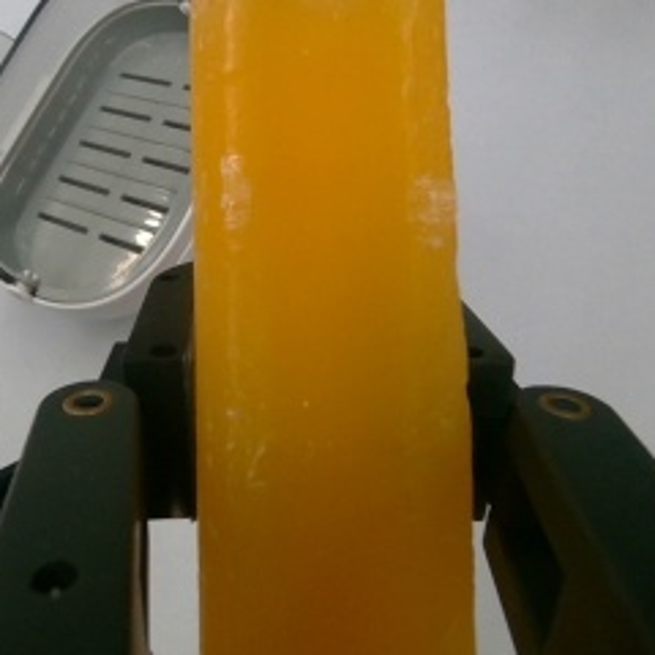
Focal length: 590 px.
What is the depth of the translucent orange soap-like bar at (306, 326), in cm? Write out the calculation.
Real size ≈ 3.4 cm
Opposite edges: (197, 329), (459, 324)
Size in the image = sqrt((459 - 197)^2 + (329 - 324)^2) = 262 px
Distance = focal length * real size / size in the image = 590 * 3.4 / 262 = 7.7 cm
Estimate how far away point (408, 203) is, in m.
0.076
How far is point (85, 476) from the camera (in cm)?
6.3
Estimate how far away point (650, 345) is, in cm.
22.7
